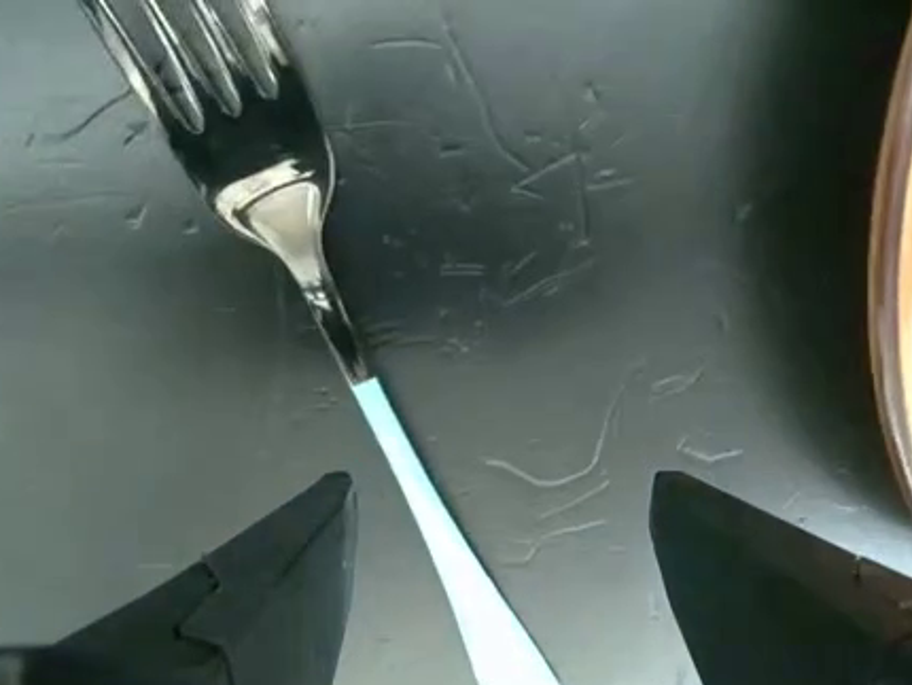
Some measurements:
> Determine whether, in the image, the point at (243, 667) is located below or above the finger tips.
below
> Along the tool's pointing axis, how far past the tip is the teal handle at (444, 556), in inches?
1.6 in
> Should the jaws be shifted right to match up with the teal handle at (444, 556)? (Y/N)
N
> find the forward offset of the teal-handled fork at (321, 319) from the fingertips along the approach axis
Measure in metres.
0.036 m
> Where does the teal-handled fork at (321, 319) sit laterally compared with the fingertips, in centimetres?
3.6 cm to the left
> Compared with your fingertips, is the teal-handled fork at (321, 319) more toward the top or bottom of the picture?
top
